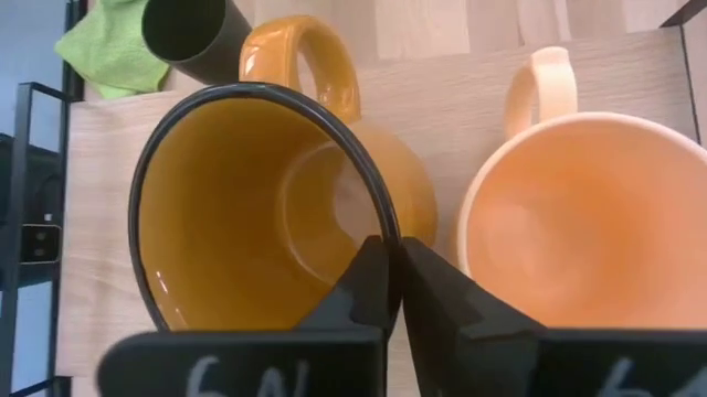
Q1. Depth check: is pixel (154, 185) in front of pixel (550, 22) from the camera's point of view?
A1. Yes

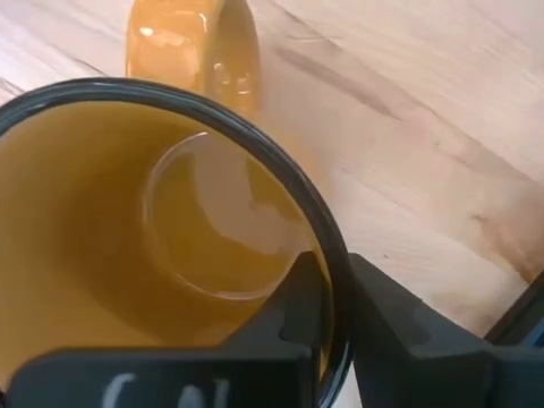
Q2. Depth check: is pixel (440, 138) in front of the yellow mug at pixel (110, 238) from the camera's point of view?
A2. No

